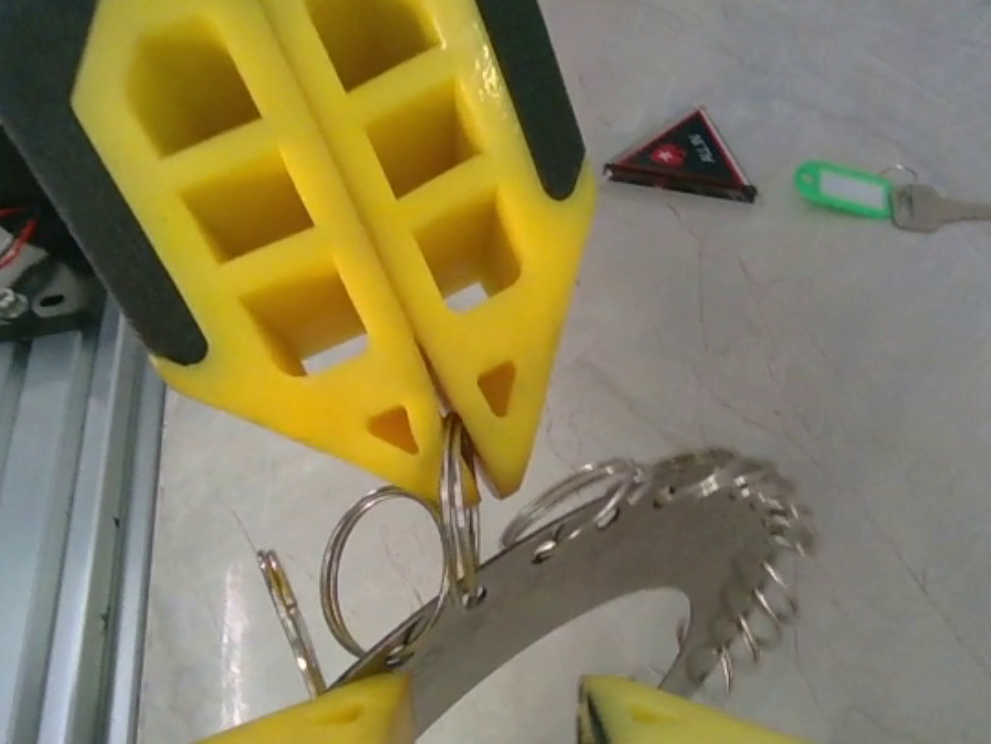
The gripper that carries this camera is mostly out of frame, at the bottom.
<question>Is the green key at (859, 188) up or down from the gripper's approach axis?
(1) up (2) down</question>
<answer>1</answer>
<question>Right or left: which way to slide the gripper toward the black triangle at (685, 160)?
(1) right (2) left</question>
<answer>1</answer>
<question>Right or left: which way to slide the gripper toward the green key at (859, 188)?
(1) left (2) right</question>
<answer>2</answer>
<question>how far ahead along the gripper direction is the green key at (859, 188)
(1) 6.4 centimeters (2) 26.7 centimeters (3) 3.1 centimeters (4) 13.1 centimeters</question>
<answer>2</answer>
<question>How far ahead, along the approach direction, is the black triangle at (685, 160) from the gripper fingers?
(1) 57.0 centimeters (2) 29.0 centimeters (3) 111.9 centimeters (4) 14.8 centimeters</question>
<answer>2</answer>
